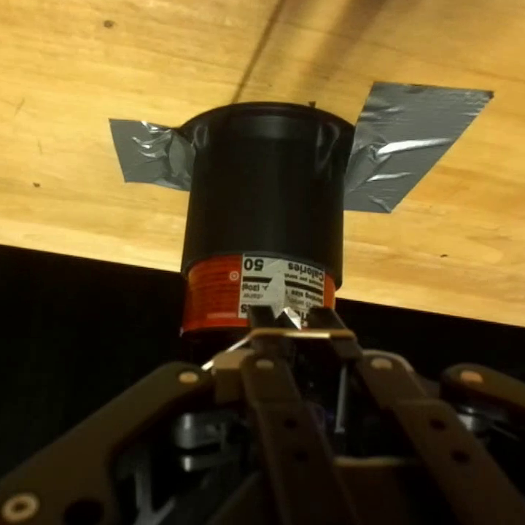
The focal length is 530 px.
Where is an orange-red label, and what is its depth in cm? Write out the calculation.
Pixel: (233, 281)
Opposite edges: (186, 295), (334, 282)
Size in pixels = sqrt((334 - 186)**2 + (295 - 282)**2) = 149 px
Actual size ~ 7.0 cm
Depth = focal length * actual size / size in pixels = 530 * 7.0 / 149 = 24.9 cm
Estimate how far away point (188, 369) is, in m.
0.121
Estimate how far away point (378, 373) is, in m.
0.123
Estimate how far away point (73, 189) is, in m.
0.356
